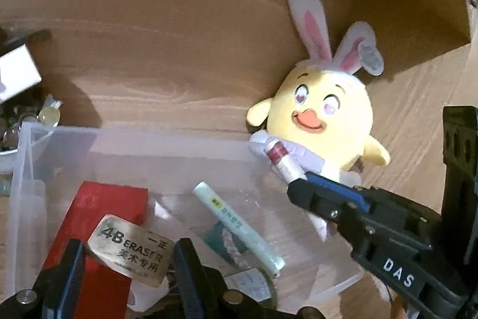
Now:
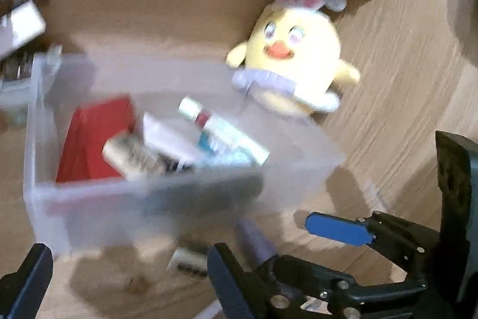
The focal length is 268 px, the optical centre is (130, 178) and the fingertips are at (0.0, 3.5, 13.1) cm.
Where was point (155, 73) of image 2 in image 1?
[168, 152]
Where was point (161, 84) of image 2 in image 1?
[174, 163]
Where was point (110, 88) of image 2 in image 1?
[112, 161]
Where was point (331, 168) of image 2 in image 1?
[347, 283]
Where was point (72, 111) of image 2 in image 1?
[66, 185]
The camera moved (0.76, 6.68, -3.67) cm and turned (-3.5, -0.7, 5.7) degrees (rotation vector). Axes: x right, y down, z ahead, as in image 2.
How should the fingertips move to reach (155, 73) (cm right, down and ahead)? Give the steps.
Same point in image 1: (168, 152)
Lens distortion: too large to triangulate
Estimated depth ≈ 25.9 cm
Right of the camera ≈ 2.6 cm
Down from the camera ≈ -10.7 cm
From the fingertips = (right, down, depth) − fingertips = (2.6, -10.7, 25.9) − (0.0, 3.5, 13.1) = (2.6, -14.2, 12.8) cm
If I closed now, would that point be between the fingertips? no
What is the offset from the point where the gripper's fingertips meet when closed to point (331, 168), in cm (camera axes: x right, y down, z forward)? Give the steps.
Same point in image 1: (347, 283)
Lens distortion: too large to triangulate
Estimated depth ≈ 19.2 cm
Right of the camera ≈ 18.2 cm
Down from the camera ≈ -0.9 cm
From the fingertips = (right, down, depth) − fingertips = (18.2, -0.9, 19.2) − (0.0, 3.5, 13.1) = (18.2, -4.4, 6.1) cm
If I closed now, would that point be between the fingertips? no
